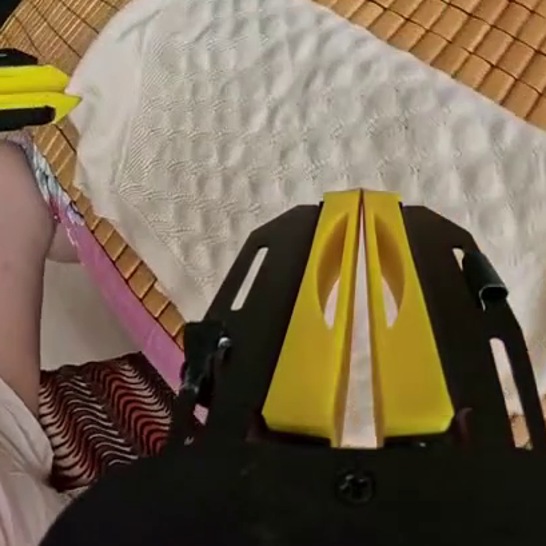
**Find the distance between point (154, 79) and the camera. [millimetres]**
384 mm

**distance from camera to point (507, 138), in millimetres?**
237 mm

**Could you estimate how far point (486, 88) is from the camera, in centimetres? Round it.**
27 cm

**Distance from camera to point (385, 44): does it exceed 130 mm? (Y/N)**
Y

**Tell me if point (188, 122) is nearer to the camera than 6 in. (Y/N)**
N

